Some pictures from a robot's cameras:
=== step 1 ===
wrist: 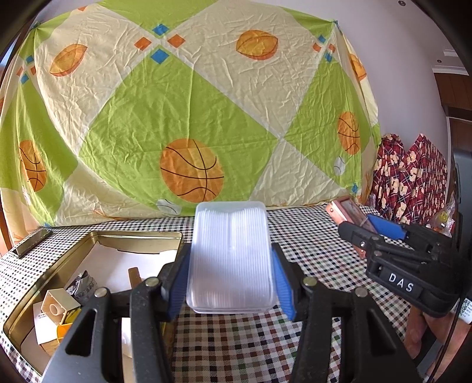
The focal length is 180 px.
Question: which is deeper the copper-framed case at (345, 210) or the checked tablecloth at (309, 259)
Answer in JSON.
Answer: {"value": "checked tablecloth"}

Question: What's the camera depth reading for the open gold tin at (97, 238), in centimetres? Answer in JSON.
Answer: {"value_cm": 27.6}

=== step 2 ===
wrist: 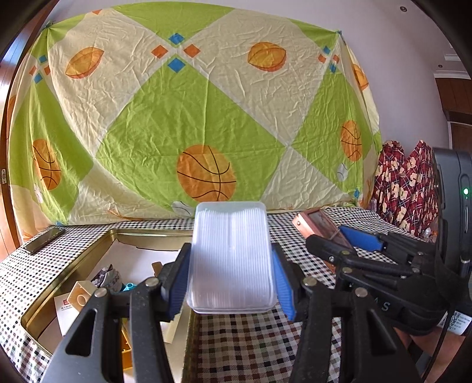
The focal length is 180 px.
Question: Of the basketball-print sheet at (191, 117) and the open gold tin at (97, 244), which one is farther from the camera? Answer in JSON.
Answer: {"value": "basketball-print sheet"}

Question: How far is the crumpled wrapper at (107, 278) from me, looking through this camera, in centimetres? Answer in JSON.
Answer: {"value_cm": 17.6}

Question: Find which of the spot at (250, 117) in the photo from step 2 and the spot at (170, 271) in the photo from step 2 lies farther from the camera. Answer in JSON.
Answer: {"value": "spot at (250, 117) in the photo from step 2"}

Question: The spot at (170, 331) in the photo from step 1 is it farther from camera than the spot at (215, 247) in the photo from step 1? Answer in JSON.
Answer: {"value": true}

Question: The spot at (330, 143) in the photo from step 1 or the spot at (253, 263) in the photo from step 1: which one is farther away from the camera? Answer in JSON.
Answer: {"value": "spot at (330, 143) in the photo from step 1"}

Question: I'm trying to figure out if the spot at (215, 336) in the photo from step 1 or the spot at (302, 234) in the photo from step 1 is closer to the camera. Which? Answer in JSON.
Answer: {"value": "spot at (215, 336) in the photo from step 1"}

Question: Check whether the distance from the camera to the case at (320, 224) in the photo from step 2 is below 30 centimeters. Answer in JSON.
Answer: {"value": true}

